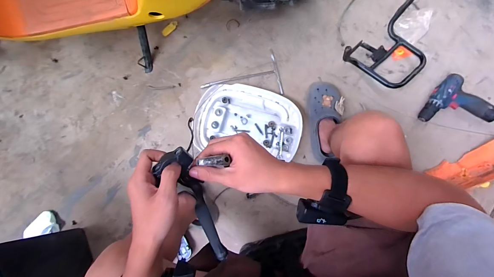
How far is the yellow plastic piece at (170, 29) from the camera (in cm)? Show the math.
Edge pixels: (162, 35), (177, 21)
Real span: about 7.6 cm
Apparent span = sqrt((177 - 162)^2 + (35 - 21)^2) = 21 px
Focal length: about 240 px
Depth = focal length * real span / apparent span = 240 * 7.6 / 21 = 86.9 cm
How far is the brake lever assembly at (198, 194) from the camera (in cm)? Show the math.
Edge pixels: (178, 147), (219, 260)
Real span: about 16.1 cm
Apparent span = sqrt((219 - 178)^2 + (260 - 147)^2) = 120 px
Depth = focal length * real span / apparent span = 240 * 16.1 / 120 = 32.2 cm
